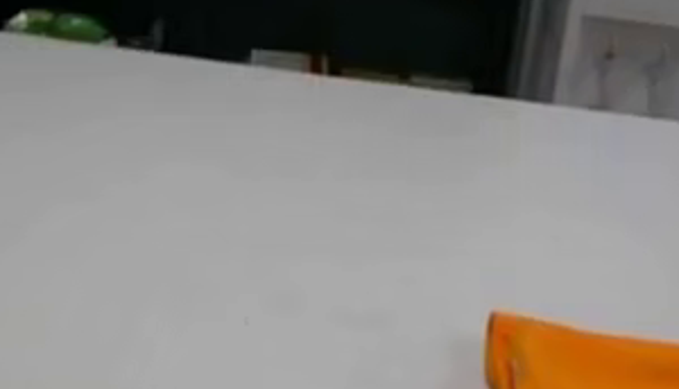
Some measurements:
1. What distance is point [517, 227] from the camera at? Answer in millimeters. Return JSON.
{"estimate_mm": 398}
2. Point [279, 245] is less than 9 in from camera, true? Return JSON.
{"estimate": false}
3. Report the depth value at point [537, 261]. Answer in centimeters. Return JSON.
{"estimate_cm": 36.1}
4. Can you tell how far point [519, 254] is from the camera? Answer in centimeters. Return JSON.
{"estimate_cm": 36.8}
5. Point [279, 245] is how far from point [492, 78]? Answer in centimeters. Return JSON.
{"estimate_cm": 157.4}
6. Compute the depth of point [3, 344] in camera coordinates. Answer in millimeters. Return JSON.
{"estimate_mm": 282}
